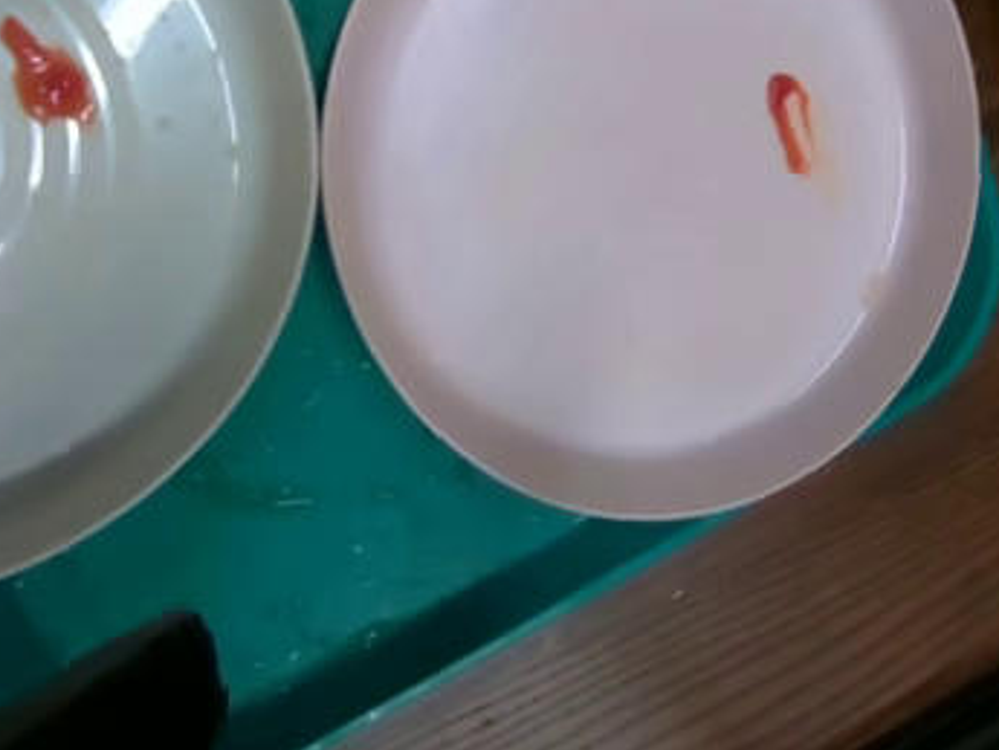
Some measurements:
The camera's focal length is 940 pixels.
[request] Tell me the sideways offset of the tray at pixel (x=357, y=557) relative to the end effector. Don't use digits.
[reply] Left: seven centimetres.
[request] you're the gripper. is the round white plate at pixel (x=647, y=308) less than 38 centimetres from your fingertips? Answer yes or no.
[reply] Yes.
[request] In the direction the gripper is pointing, how far off is the tray? Don't use digits.
[reply] Thirteen centimetres.
